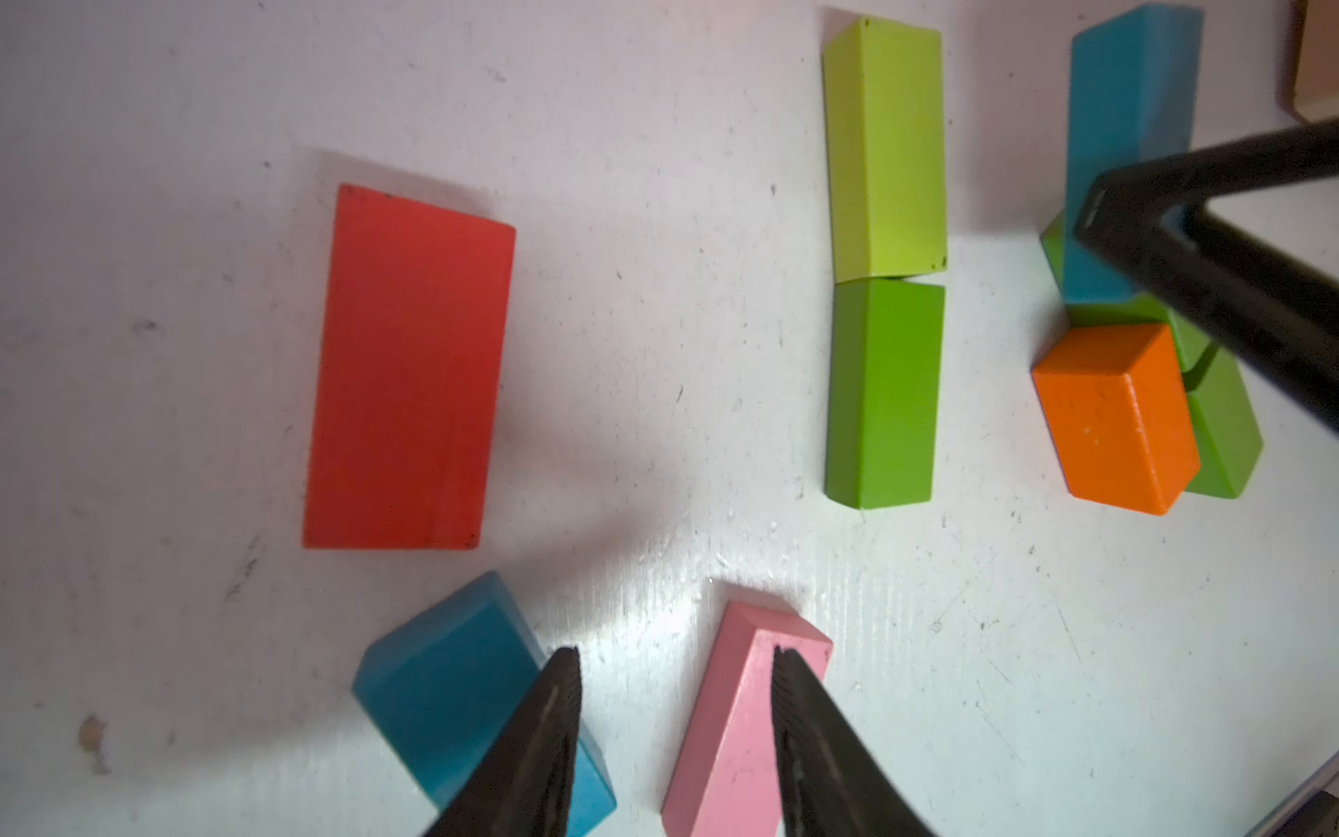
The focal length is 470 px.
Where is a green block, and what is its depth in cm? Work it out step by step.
Location: (886, 312)
Edges: (829, 390), (937, 397)
Span in pixels = √((937 - 829)² + (397 - 390)²) = 108 px
Physical span ≈ 3.1 cm
Distance = focal length · physical span / span in pixels = 470 · 3.1 / 108 = 13.5 cm
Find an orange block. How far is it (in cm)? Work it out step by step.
Location: (1109, 376)
Edges: (1096, 327), (1137, 510)
Span in pixels = √((1137 - 1096)² + (510 - 327)²) = 188 px
Physical span ≈ 6.5 cm
Distance = focal length · physical span / span in pixels = 470 · 6.5 / 188 = 16.2 cm
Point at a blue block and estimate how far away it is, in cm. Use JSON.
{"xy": [448, 672], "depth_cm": 9.5}
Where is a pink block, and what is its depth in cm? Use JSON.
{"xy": [722, 800], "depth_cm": 12.2}
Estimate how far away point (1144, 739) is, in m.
0.235
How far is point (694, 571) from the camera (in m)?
0.129
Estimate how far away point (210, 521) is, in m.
0.088
